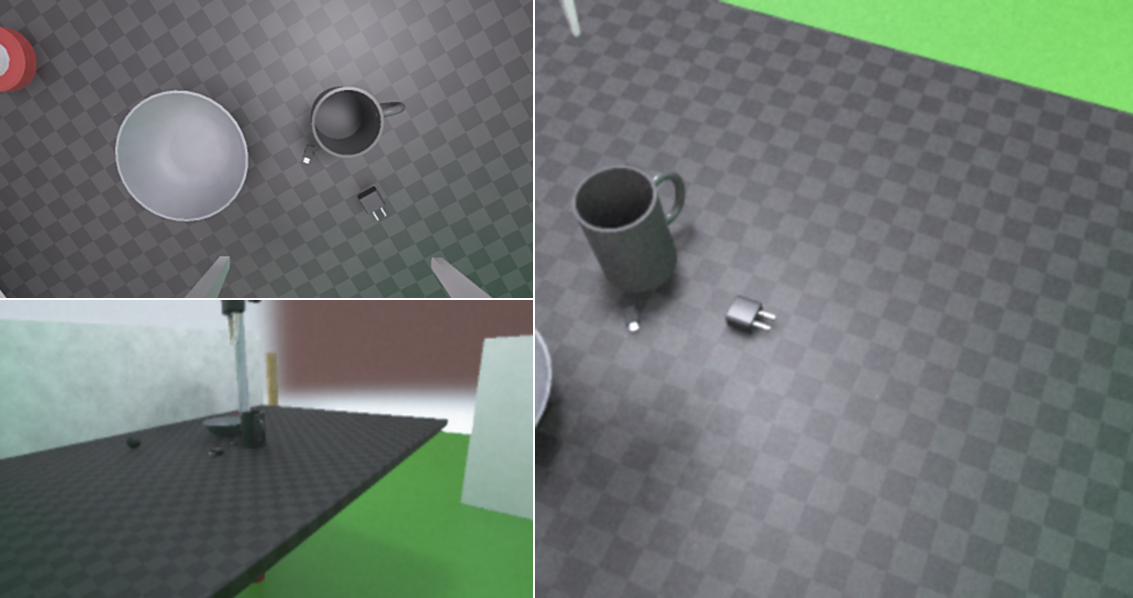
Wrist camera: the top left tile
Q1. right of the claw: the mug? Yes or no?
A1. yes

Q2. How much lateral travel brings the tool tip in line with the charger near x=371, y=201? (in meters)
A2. 0.084 meters right

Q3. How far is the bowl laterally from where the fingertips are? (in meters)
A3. 0.190 meters left

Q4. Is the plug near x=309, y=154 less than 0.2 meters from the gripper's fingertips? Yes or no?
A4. no

